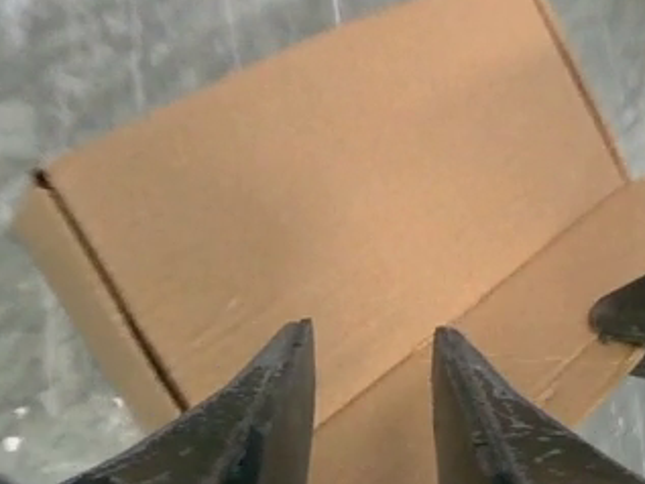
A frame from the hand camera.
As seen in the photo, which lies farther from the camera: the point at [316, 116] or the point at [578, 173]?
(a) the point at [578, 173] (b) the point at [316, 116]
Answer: (a) the point at [578, 173]
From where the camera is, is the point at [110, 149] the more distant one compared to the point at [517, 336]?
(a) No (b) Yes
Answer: (a) No
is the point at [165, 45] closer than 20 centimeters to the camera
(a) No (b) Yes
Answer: (a) No
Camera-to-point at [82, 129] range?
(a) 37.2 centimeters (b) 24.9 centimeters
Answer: (b) 24.9 centimeters
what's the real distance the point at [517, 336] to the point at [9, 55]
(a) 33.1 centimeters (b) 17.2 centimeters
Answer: (b) 17.2 centimeters
